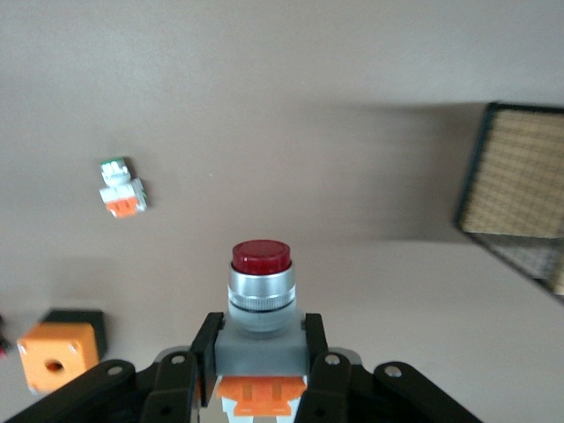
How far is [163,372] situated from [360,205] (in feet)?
1.159

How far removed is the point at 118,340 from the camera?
480 mm

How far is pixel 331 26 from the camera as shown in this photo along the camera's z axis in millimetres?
355

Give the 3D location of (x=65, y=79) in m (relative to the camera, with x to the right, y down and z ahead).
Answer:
(-0.231, -0.143, 0.356)

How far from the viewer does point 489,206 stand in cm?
39.1

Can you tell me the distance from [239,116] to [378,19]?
0.179 m

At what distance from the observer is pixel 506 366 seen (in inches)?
21.49

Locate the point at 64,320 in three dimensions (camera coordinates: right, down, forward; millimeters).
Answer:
(-285, 136, 438)

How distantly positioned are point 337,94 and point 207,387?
1.092 feet

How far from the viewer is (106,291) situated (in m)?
0.450

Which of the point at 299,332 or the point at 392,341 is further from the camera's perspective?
the point at 392,341

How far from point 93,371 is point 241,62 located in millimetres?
330

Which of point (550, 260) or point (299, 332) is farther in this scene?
point (550, 260)

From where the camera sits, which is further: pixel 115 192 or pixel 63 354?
pixel 63 354

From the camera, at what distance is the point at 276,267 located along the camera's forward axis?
0.133 metres

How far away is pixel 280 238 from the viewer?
0.439 m

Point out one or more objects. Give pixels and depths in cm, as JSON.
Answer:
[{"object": "red button", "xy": [261, 292], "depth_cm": 13.1}]

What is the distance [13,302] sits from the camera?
44.7cm
